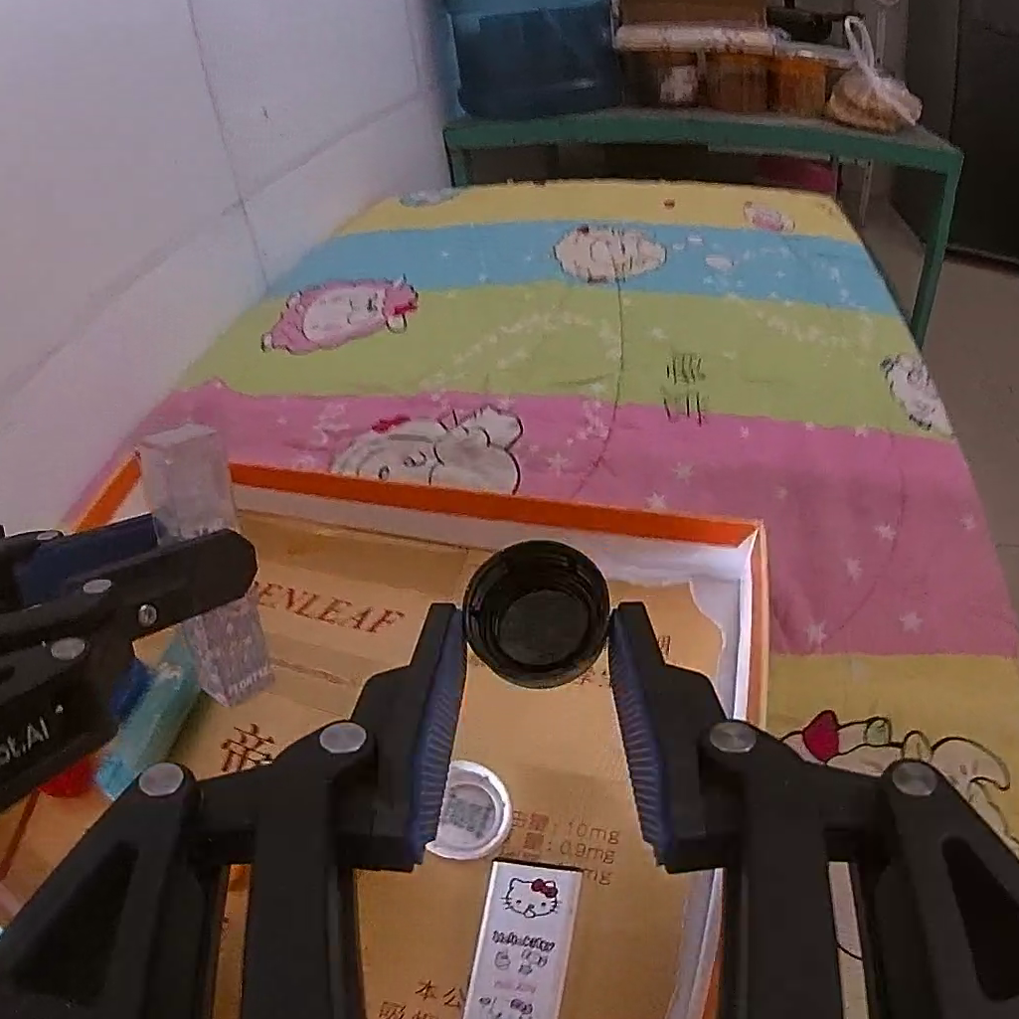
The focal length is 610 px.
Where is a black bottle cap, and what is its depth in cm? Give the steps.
Position in the image: (538, 604)
Edges: (536, 541), (536, 687)
Size in the image = 687 - 541 = 146 px
Real size ~ 3.1 cm
Depth = focal length * real size / size in the image = 610 * 3.1 / 146 = 13.0 cm
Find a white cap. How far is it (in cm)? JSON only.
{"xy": [477, 811], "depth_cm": 15.8}
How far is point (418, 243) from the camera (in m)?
0.511
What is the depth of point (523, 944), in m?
0.127
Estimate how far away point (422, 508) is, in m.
0.240
